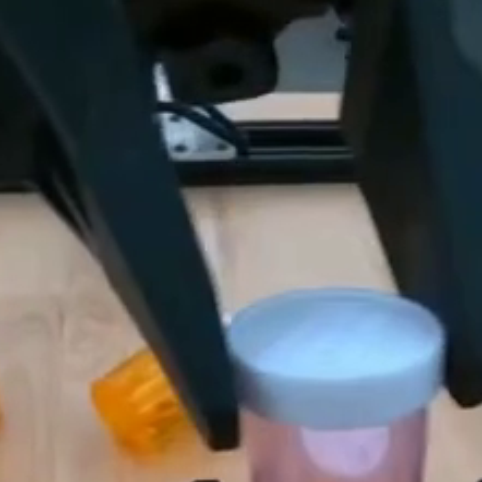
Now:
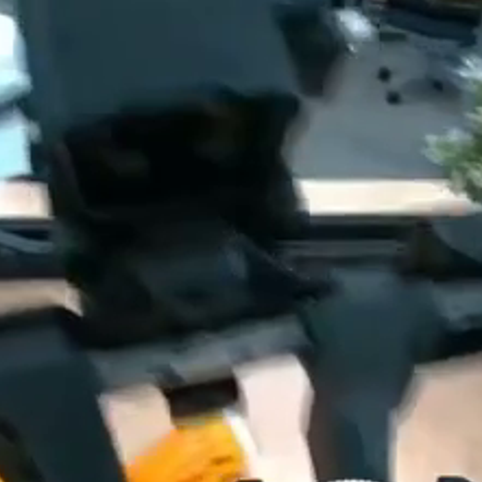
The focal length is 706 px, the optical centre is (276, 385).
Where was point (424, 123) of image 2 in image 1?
hidden
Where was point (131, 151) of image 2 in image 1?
moved
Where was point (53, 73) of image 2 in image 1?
out of view
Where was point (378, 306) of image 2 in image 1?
moved
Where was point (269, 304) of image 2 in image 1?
moved
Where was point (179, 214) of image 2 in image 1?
out of view
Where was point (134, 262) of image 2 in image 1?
out of view
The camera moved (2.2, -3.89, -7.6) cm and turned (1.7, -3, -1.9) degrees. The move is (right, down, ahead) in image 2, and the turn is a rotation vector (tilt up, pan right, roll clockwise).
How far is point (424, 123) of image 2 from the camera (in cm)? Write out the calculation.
Same point in image 1: hidden, so can't triangulate
Depth by eye ≈ 326.6 cm
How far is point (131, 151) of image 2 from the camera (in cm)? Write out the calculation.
Same point in image 1: it moved, so can't triangulate
Depth by eye ≈ 14.4 cm
